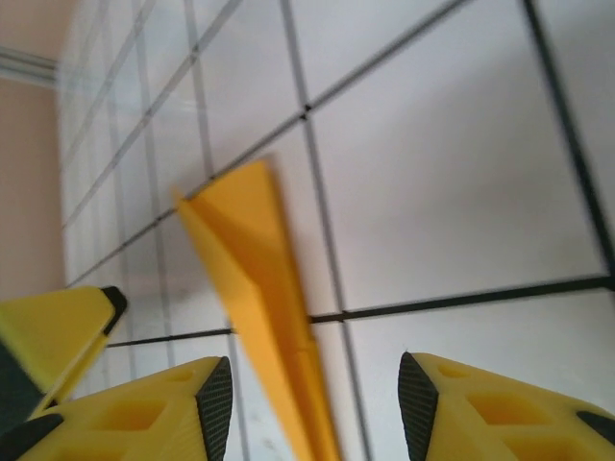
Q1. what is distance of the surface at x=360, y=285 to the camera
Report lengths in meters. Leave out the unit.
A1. 0.162

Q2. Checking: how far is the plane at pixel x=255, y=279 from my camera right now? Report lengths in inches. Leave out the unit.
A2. 8.3

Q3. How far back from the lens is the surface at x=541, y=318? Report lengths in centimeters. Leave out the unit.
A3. 11.1

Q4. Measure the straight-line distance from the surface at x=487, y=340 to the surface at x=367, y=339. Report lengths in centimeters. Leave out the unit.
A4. 5.0

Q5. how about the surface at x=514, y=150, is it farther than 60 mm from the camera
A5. Yes

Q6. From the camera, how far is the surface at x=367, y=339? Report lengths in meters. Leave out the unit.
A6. 0.159

